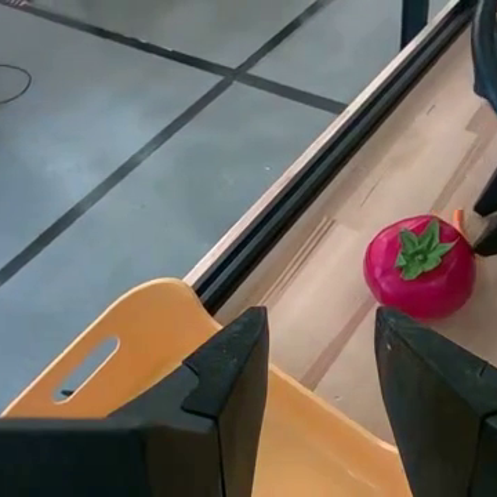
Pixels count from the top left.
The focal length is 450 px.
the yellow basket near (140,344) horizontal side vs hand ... left
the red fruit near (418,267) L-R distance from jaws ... 6.7 centimeters to the right
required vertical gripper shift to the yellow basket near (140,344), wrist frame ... 9.4 centimeters down
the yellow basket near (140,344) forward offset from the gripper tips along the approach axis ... 14.5 centimeters
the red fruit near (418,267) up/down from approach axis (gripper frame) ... 4.2 centimeters down
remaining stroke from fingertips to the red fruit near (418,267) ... 14.7 centimeters
